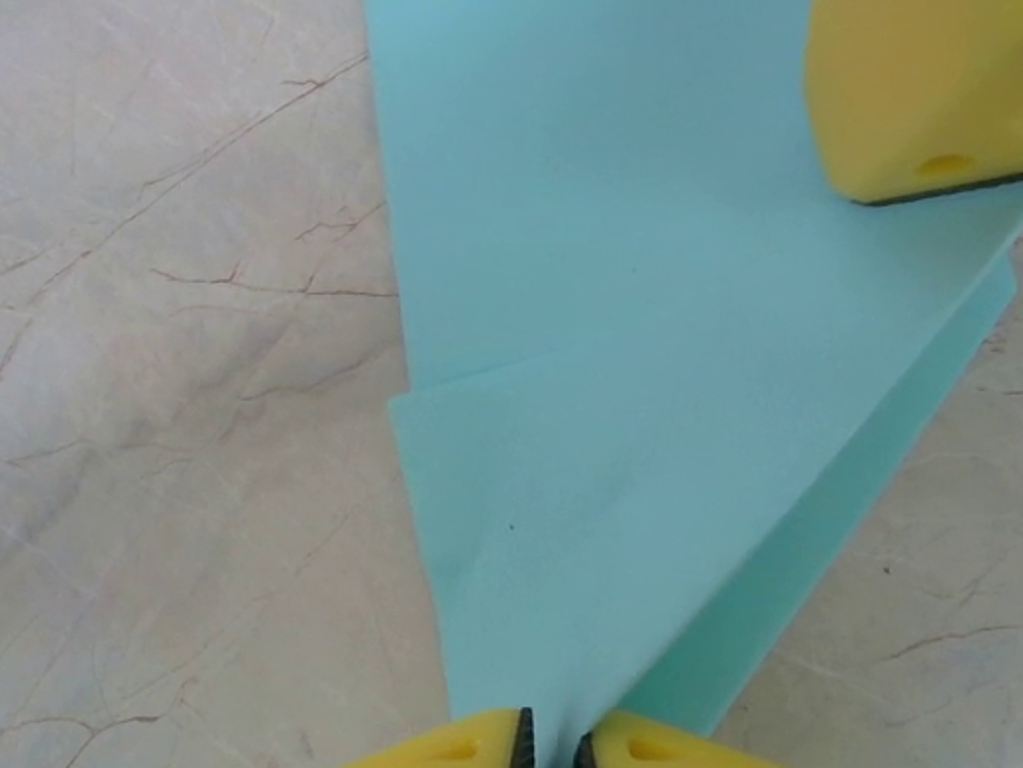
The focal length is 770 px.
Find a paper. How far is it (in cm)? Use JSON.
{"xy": [682, 356], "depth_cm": 11.6}
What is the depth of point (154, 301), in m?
0.139
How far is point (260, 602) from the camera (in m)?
0.127
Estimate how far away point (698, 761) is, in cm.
7.5
